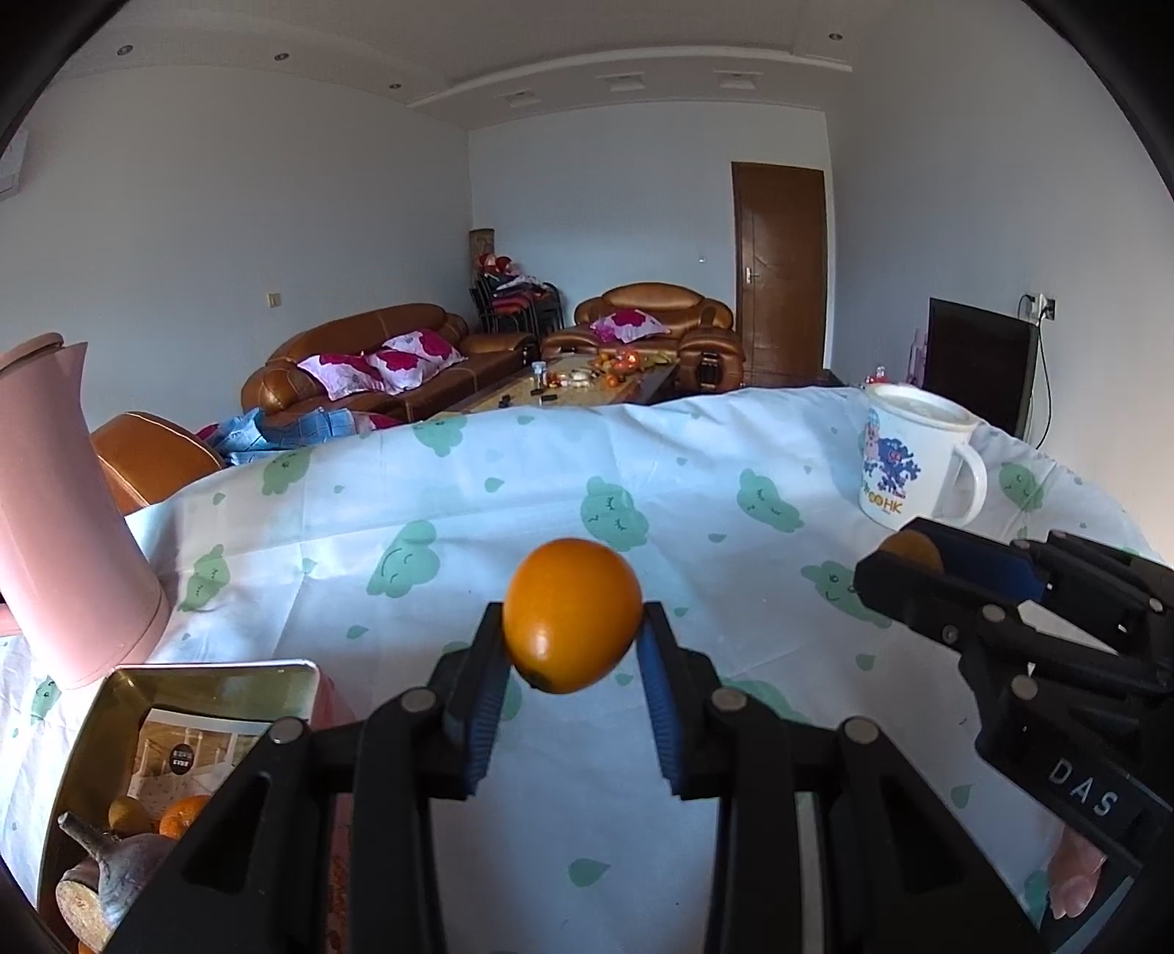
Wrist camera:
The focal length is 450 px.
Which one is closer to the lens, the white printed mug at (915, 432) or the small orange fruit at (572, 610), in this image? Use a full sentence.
Weighing the white printed mug at (915, 432) against the small orange fruit at (572, 610) for camera distance, the nearer is the small orange fruit.
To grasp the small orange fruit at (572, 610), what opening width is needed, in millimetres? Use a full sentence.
Edge to edge, the small orange fruit at (572, 610) spans 32 mm.
